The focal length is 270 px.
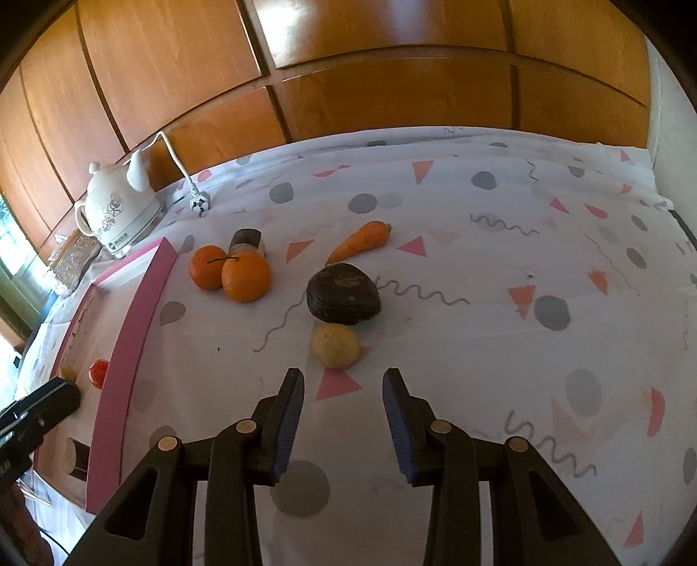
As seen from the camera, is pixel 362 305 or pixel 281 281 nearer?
pixel 362 305

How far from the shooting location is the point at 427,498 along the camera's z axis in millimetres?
96

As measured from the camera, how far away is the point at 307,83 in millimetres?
307

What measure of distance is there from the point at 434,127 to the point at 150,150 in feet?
1.800

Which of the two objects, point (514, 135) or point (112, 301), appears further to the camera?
point (514, 135)

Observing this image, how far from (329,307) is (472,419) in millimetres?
102

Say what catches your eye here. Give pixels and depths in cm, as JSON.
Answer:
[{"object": "patterned tablecloth", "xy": [501, 278], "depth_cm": 16.9}, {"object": "white cloth", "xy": [478, 331], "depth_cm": 14.8}]

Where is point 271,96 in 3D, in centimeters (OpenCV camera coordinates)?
(-11.5, -33.5, 32.6)

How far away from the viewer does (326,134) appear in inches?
14.80

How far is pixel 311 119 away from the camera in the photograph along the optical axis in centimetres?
35.6

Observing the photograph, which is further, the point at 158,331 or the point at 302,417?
the point at 158,331

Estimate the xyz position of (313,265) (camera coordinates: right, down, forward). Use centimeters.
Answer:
(-2.3, -3.2, 21.8)

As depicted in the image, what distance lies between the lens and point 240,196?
1.135 ft

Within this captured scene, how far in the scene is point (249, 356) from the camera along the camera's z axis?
6.69 inches

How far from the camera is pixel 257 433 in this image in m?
0.073

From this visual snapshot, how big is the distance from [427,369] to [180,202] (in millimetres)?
515

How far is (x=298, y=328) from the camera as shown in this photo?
0.178m

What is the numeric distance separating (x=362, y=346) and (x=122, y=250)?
48.7 cm
